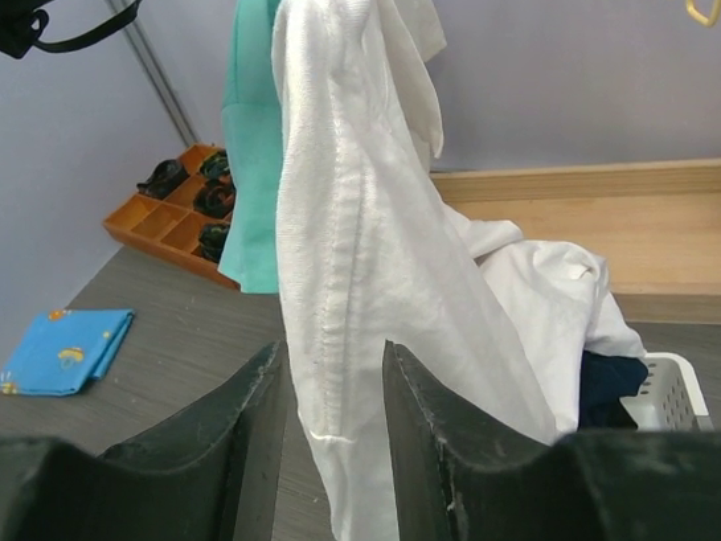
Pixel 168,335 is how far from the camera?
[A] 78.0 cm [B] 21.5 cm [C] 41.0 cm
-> [A]
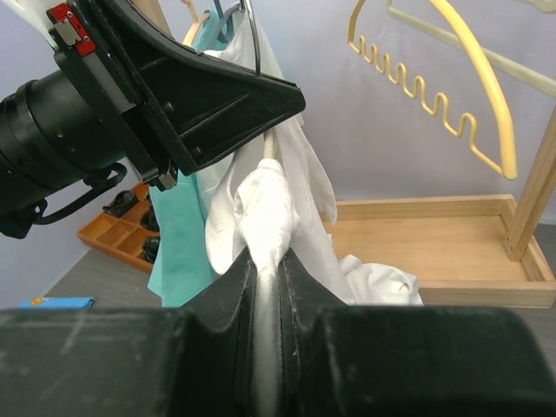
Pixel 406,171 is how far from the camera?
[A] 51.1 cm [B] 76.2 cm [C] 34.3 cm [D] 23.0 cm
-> [B]
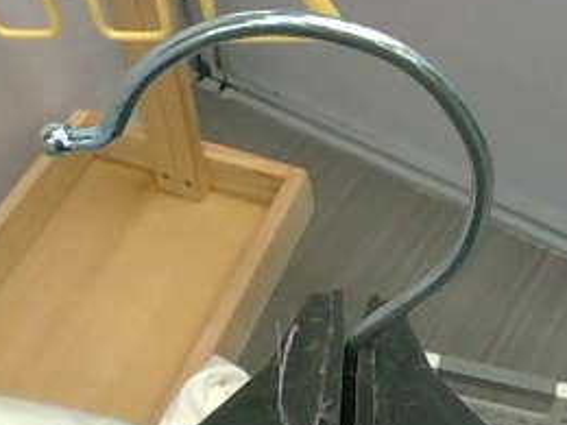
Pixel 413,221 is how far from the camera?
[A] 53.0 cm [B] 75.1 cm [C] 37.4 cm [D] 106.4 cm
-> [B]
